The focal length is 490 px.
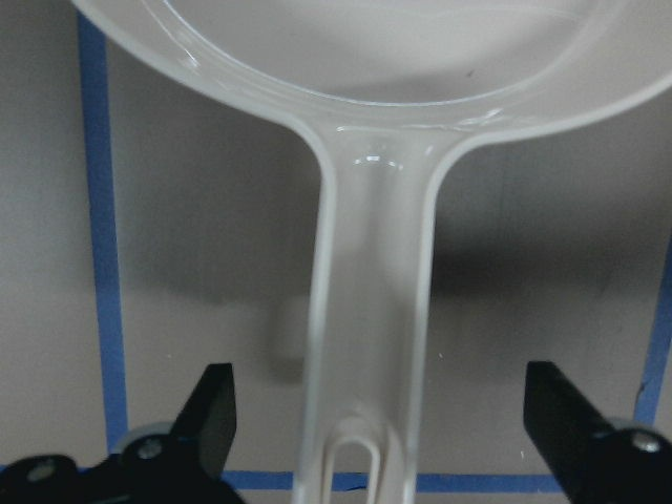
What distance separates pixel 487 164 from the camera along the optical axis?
0.20 metres

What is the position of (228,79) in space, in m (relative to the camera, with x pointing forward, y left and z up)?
(0.172, 0.041, 0.060)

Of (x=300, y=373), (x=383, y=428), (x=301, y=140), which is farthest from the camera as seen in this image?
(x=300, y=373)

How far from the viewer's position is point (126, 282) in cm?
19.9

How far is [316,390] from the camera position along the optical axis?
6.51 inches

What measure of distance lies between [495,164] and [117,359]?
0.18 m

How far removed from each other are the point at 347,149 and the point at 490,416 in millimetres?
141

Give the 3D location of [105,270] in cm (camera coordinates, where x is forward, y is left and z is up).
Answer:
(19.8, 9.6, -0.8)

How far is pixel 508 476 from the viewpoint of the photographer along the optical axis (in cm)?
22.9

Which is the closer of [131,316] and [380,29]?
[380,29]

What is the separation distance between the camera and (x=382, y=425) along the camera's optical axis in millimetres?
169

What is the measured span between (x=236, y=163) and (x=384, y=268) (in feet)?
0.24

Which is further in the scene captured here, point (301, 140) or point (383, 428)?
point (301, 140)

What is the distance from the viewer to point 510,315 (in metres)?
0.21

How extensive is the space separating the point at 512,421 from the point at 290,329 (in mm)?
110

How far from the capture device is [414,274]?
6.47 inches

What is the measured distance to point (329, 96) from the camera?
0.18 meters

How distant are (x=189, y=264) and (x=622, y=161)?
7.08 inches

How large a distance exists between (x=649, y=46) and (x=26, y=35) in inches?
8.59

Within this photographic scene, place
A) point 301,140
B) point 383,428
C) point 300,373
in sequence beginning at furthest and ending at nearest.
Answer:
point 300,373
point 301,140
point 383,428

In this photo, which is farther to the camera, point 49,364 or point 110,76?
point 49,364

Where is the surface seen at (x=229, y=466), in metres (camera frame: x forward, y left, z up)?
(0.220, 0.052, -0.097)

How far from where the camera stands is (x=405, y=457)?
0.556 feet
